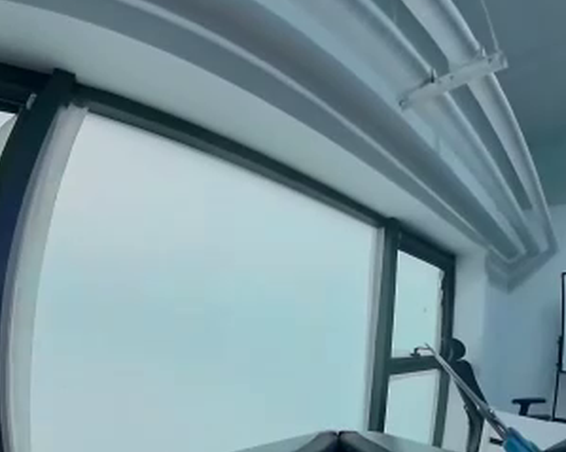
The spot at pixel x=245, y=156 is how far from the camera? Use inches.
44.9 inches
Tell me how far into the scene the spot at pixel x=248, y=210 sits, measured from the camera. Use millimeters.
1179 millimeters
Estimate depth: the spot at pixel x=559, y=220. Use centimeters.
208.9 centimeters
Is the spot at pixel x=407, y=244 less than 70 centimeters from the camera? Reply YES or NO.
NO
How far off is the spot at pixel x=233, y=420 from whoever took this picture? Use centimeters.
92.4 centimeters
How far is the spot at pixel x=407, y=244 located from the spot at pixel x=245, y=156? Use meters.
1.117 meters
